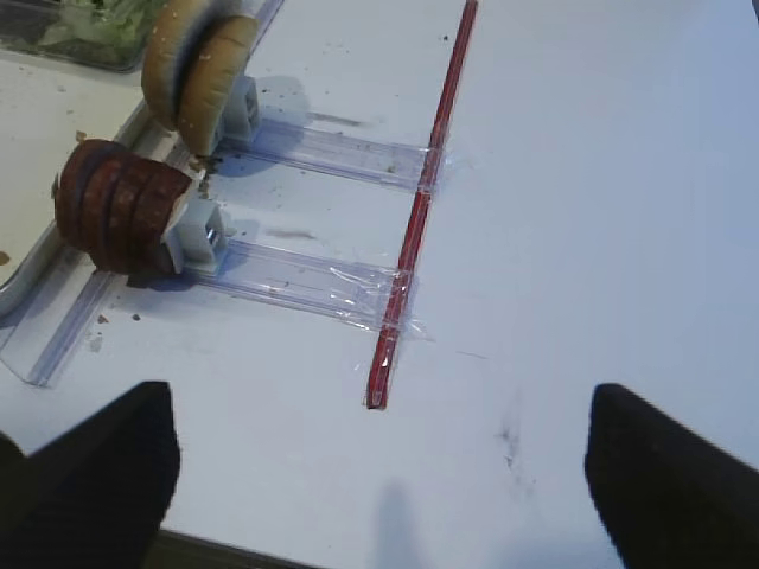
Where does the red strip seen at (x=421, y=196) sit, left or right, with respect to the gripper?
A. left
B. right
B.
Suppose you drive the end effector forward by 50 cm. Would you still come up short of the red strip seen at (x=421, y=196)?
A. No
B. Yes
A.
